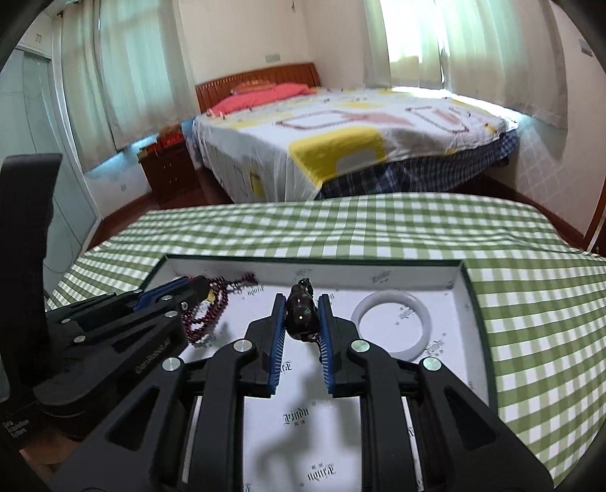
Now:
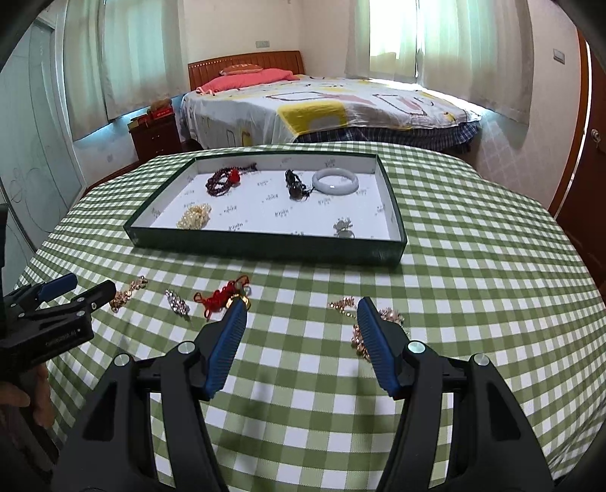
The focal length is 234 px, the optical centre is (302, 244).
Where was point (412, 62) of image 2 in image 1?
[436, 65]
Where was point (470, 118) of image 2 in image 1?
[508, 127]
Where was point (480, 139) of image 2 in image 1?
[519, 148]
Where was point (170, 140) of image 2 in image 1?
[183, 169]
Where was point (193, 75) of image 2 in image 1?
[202, 97]
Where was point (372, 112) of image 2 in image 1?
[413, 138]
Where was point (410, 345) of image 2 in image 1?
on the gripper
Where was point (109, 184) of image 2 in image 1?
[91, 259]
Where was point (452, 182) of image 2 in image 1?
[546, 278]
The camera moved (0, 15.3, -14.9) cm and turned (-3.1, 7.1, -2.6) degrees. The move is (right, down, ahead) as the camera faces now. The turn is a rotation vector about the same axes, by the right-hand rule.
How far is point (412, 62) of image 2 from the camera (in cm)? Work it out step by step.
Match in image 1: (436, 65)
Lens distortion: too large to triangulate
Depth by eye ≈ 120.2 cm
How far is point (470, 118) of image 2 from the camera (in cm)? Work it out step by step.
Match in image 1: (508, 127)
Lens distortion: too large to triangulate
Depth by eye ≈ 101.5 cm
